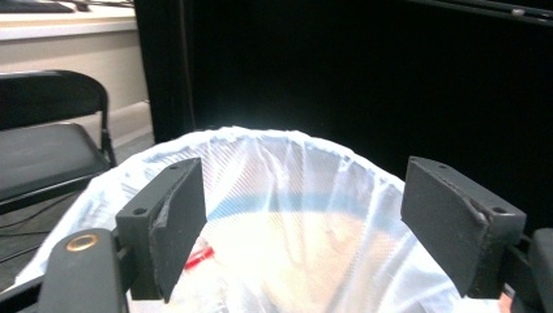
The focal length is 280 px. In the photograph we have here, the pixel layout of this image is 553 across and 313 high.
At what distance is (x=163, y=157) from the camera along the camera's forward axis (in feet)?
0.71

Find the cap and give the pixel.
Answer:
[198,256]

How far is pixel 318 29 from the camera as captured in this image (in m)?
1.17

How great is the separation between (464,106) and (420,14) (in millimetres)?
357

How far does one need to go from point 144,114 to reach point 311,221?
1.90 metres

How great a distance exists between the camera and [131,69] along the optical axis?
161.9 cm

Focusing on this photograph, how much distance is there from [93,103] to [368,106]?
100.2 cm

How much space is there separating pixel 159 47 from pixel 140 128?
752mm

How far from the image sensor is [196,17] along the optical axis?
1.47 metres

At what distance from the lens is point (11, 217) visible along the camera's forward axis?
1.20m

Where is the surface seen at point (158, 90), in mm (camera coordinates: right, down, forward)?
(-619, -346, 1477)

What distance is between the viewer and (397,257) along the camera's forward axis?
21.5 centimetres

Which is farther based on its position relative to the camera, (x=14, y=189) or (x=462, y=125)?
(x=462, y=125)

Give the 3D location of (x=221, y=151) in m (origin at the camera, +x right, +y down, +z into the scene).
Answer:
(-0.049, -0.004, 0.248)

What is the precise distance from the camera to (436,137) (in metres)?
1.10

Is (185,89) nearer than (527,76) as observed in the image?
No

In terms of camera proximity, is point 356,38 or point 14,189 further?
point 356,38

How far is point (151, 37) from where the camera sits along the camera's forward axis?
1.30m
